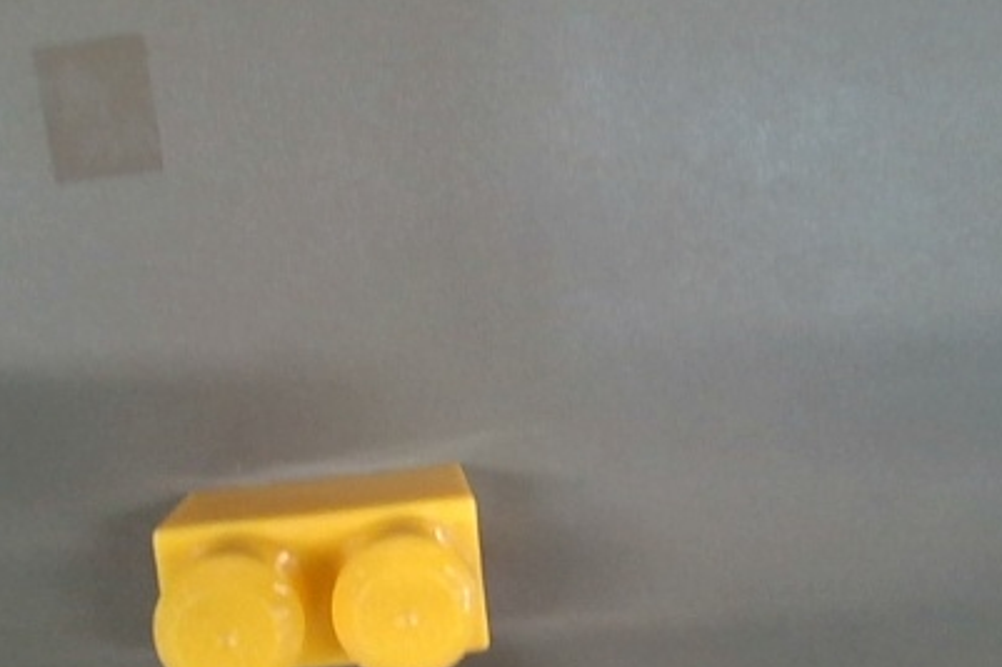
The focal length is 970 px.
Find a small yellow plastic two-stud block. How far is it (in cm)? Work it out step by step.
Location: (358, 568)
Opposite edges: (157, 603), (480, 569)
Span in pixels = √((480 - 157)² + (603 - 569)²) = 325 px
True span ≈ 5.9 cm
Depth = focal length · true span / span in pixels = 970 · 5.9 / 325 = 17.6 cm
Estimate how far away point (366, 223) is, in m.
0.215
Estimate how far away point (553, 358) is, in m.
0.221
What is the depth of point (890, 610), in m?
0.233
